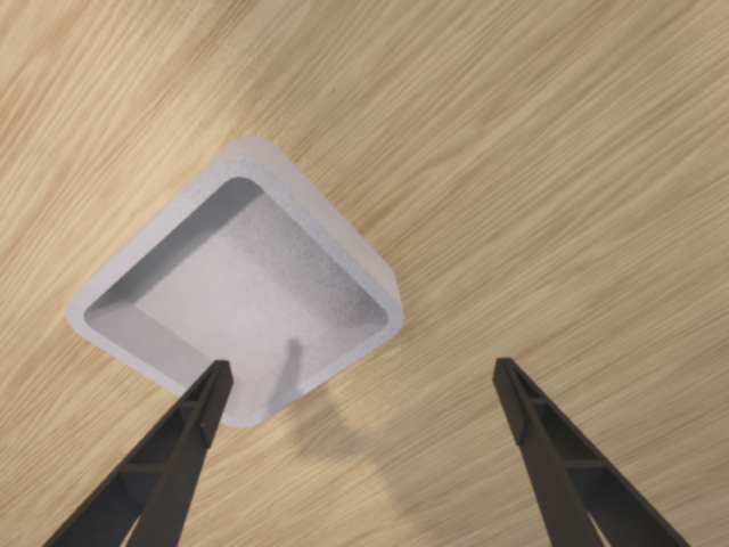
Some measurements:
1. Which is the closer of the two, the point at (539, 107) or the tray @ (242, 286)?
point at (539, 107)
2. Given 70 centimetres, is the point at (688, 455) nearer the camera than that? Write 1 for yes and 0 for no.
1
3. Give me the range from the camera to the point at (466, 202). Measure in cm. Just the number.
19.7
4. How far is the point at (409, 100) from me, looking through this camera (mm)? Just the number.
172
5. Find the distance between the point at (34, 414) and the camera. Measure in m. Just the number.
0.253
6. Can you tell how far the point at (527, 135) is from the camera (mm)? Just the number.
182
